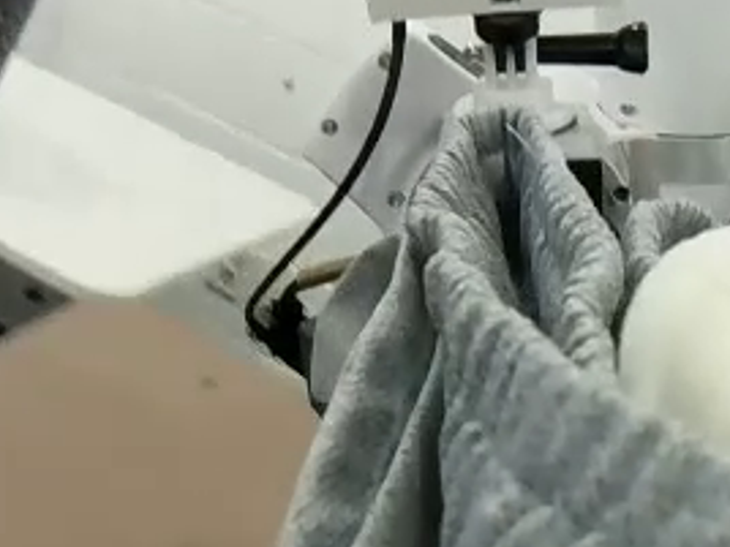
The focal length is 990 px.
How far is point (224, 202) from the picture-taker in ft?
4.013

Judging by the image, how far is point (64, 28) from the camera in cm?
182.3

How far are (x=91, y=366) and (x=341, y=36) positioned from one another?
1119mm

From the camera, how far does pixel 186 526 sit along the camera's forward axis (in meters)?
0.605

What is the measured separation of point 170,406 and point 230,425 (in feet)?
0.157

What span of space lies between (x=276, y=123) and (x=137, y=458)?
3.895ft

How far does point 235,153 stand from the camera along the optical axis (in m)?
1.794

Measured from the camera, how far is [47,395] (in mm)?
676

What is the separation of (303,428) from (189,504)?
16.7 cm

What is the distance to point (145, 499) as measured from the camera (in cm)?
61.4

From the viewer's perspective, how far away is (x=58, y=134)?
3.938 feet

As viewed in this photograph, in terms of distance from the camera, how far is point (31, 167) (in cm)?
107.5

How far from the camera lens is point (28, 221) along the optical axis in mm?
942

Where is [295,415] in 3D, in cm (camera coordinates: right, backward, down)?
(-5.7, -79.5, 11.4)

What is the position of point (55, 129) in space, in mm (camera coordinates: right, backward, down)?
(-396, -1219, -191)

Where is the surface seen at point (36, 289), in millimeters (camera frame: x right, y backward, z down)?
(-496, -1439, 15)
